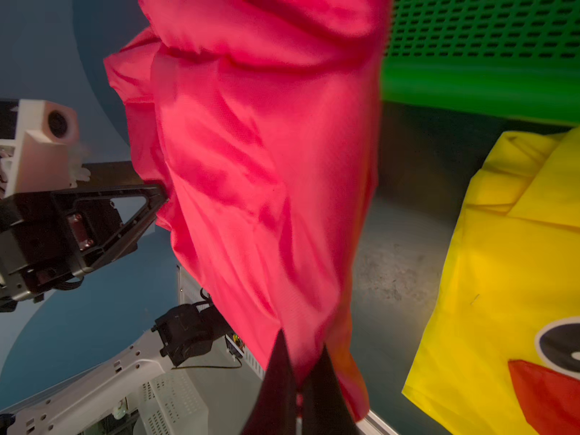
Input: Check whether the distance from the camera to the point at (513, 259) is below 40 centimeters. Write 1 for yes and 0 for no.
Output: 1
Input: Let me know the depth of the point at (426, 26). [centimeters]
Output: 23.0 centimeters
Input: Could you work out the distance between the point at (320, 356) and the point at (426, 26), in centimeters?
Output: 28.7 centimeters
